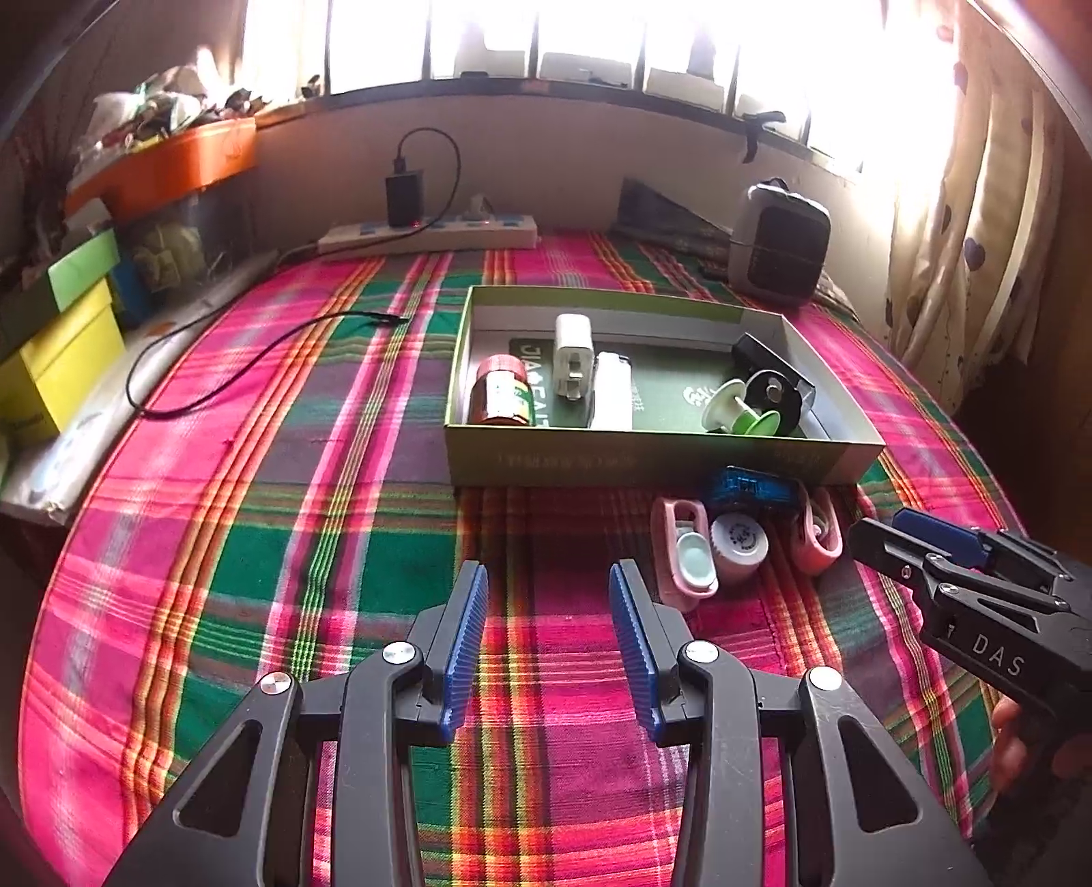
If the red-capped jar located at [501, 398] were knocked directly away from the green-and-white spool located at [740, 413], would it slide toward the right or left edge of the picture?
Left.

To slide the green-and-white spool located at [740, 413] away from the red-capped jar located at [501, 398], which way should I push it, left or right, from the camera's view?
Right.

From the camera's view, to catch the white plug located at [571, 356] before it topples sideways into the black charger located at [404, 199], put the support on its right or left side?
Left.

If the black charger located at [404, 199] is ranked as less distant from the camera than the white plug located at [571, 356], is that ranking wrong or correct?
Wrong.

